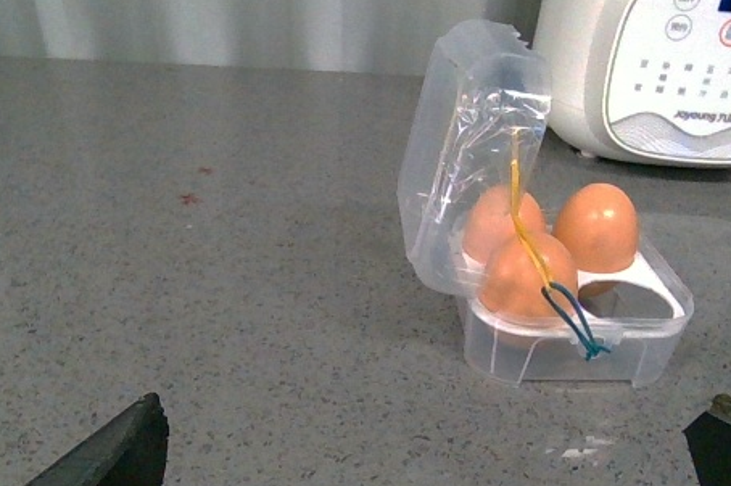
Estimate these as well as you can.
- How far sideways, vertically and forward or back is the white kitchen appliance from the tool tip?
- The arm brings its fingertips to the white kitchen appliance by translating the gripper 205 mm to the right, 8 mm up and 376 mm forward.
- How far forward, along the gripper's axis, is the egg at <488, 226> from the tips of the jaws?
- Along the gripper's pointing direction, the egg at <488, 226> lies ahead of the fingertips by 165 mm.
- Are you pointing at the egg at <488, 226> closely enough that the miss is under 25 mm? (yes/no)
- No
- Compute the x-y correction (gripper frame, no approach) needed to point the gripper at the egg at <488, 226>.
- The sideways and vertical offset from the gripper's axis to the egg at <488, 226> is 40 mm to the right and 43 mm down.
